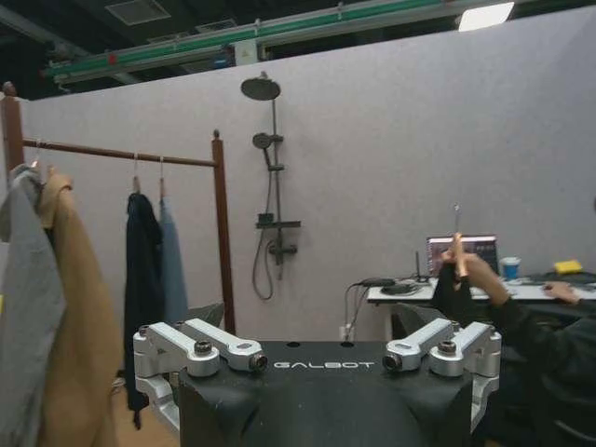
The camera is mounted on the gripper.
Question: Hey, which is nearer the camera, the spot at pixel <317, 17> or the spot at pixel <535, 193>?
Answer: The spot at pixel <535, 193>

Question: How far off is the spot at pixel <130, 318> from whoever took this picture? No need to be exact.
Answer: ~1.0 m

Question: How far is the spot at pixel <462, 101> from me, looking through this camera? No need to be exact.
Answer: ~2.1 m

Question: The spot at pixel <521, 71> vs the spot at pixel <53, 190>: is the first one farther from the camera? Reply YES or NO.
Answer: YES

